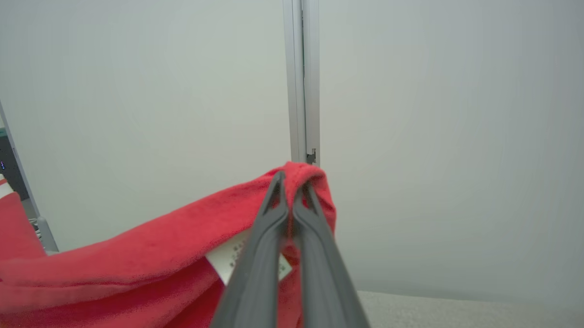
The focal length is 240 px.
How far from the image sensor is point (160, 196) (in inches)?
27.03

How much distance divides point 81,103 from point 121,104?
0.15m

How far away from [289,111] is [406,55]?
255 mm

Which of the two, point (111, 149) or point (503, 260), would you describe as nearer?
point (503, 260)

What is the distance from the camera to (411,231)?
1.798ft

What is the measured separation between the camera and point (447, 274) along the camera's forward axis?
0.56m

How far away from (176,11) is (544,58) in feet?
2.42

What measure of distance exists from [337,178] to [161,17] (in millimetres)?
549

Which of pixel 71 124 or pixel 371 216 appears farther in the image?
pixel 71 124

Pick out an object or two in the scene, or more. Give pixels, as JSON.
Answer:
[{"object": "white label", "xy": [224, 261]}]

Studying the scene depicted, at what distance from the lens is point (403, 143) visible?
0.49 metres

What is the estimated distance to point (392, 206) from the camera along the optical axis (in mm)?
541

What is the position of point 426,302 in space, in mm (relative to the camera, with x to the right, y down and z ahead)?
(181, 187, 311)

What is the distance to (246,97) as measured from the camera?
1.780 feet

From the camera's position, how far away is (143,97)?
1.974ft

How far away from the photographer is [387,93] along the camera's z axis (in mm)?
473

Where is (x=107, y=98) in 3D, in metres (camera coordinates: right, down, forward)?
(-0.499, -0.178, 0.627)

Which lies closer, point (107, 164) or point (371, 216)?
point (371, 216)
